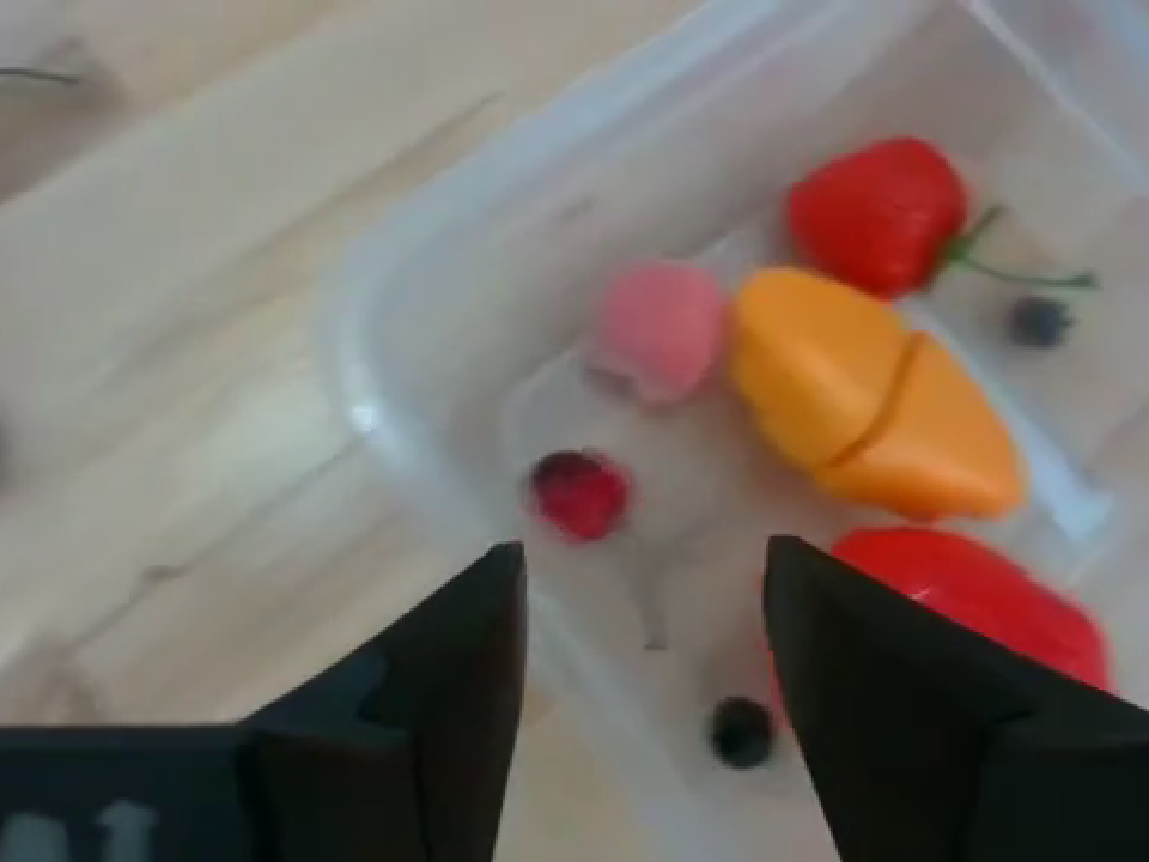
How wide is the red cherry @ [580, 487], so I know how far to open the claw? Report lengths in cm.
2.2

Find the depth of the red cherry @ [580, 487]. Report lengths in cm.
17.3

